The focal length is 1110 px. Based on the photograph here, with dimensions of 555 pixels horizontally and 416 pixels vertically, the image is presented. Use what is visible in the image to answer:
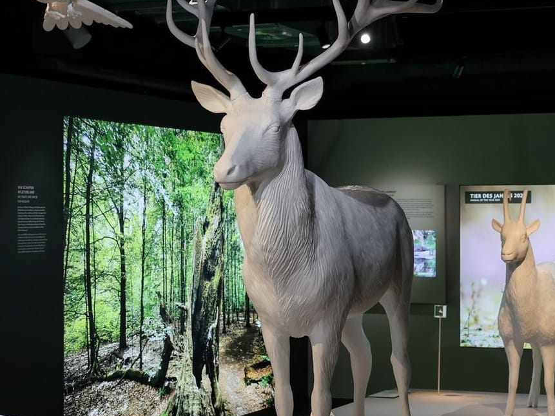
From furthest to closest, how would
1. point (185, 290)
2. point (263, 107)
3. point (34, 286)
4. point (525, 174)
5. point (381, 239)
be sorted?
point (525, 174)
point (185, 290)
point (34, 286)
point (381, 239)
point (263, 107)

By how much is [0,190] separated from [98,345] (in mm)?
1424

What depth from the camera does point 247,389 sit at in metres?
9.28

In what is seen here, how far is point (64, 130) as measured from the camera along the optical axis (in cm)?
697

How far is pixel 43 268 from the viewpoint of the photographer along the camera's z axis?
6.70 m

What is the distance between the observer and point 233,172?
380 centimetres

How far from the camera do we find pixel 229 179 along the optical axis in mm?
3797

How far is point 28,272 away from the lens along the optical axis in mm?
6569

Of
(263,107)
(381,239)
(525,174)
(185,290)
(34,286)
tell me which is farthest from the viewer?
(525,174)

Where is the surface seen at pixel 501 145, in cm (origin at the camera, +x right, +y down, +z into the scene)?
(194, -54, 994)

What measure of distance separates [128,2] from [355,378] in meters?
3.23

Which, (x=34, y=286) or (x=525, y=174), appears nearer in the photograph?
(x=34, y=286)

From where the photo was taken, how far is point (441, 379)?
1002 cm

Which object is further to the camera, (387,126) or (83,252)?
(387,126)

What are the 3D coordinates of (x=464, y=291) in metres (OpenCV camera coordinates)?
(1.65, 0.74, 10.02)

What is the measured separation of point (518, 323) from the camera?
21.2 feet

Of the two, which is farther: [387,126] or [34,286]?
[387,126]

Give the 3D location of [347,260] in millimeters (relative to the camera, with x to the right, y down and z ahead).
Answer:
(265, 202, 4293)

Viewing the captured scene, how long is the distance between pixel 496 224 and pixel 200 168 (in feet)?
9.63

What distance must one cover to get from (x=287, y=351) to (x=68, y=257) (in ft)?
10.1

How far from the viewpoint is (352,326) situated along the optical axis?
17.0 feet

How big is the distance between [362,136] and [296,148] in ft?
20.7

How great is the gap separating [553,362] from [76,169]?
313 cm
